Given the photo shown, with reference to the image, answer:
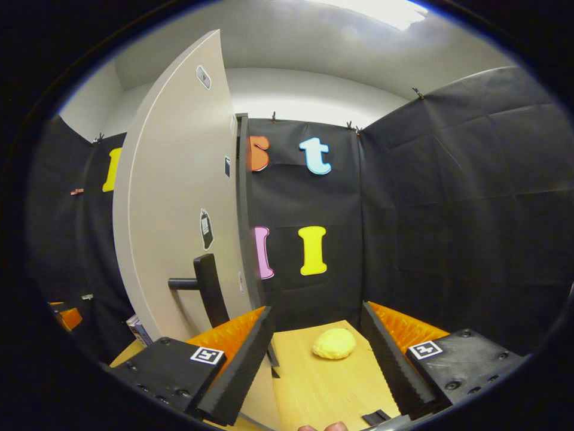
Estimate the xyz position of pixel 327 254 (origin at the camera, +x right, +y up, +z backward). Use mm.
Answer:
(227, -250, -1045)

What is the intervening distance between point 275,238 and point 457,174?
0.903 metres

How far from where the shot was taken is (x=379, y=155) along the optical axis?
94.1cm

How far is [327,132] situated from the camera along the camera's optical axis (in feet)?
3.696

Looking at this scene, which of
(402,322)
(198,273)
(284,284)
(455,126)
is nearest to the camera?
(402,322)

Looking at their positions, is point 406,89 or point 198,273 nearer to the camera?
point 198,273

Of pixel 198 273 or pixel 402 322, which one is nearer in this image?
pixel 402 322

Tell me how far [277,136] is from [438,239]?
40.03 inches

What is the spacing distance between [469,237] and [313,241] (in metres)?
0.773

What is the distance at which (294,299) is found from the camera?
0.999 metres

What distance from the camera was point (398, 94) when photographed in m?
1.455

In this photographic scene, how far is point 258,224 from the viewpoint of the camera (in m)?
0.986

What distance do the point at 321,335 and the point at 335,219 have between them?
27.39 inches

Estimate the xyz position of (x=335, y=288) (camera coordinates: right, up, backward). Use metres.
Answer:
(0.280, -0.493, -1.040)

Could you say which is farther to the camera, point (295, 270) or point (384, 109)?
point (384, 109)

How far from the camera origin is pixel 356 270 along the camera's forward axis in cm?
106.3

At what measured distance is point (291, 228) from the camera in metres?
1.019

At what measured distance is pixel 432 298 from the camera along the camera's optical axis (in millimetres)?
564

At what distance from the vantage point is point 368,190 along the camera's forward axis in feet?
3.430

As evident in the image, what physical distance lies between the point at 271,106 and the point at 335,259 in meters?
1.213

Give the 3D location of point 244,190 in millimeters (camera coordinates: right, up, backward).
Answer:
(-100, 65, -436)

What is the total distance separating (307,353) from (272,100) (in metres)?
1.677

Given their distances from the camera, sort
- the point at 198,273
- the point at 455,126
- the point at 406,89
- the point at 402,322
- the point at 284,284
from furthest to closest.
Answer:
the point at 406,89, the point at 284,284, the point at 455,126, the point at 198,273, the point at 402,322
